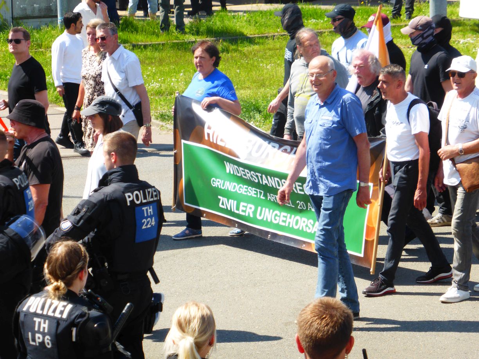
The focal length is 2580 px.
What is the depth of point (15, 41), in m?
23.676
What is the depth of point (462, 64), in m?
19.332
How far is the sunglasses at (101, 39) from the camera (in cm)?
2420.0
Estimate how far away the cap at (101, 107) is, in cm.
1720.0
